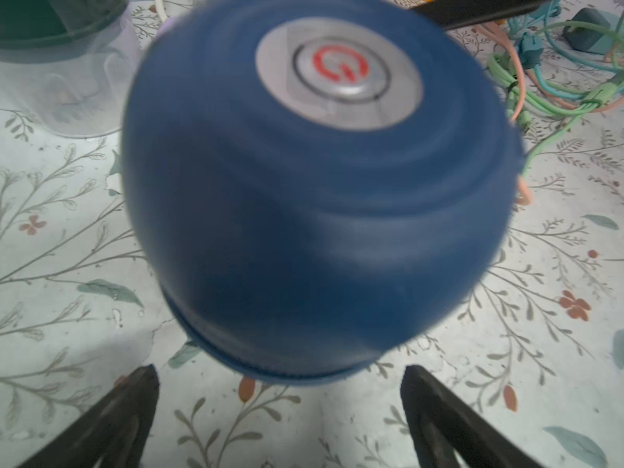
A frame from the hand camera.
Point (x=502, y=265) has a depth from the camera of 17.4 cm.
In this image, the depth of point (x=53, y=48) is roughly 10.4 cm.
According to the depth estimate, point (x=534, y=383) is 14.4 cm from the camera.
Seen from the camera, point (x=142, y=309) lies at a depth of 11.9 cm.
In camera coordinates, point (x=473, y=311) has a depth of 15.5 cm.
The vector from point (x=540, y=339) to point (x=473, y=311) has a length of 3.7 cm.
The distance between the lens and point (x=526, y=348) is 15.2 cm.
